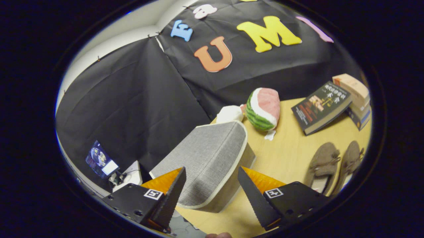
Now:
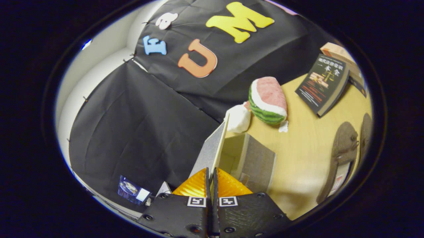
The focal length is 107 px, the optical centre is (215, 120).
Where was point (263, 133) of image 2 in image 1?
[249, 136]
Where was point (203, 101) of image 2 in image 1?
[202, 94]
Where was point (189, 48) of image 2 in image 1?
[211, 42]
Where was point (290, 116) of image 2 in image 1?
[278, 128]
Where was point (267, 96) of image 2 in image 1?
[264, 103]
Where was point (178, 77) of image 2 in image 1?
[189, 65]
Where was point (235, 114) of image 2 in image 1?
[229, 113]
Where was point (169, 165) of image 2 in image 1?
[147, 145]
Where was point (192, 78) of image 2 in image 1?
[202, 70]
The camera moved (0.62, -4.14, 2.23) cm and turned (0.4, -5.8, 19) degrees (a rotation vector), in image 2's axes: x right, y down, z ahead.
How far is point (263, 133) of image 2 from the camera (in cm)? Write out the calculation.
Same point in image 1: (249, 136)
Lens distortion: too large to triangulate
Estimated depth ≈ 43.5 cm
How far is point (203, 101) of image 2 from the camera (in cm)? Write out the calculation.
Same point in image 1: (202, 94)
Lens distortion: too large to triangulate
Estimated depth ≈ 98.0 cm
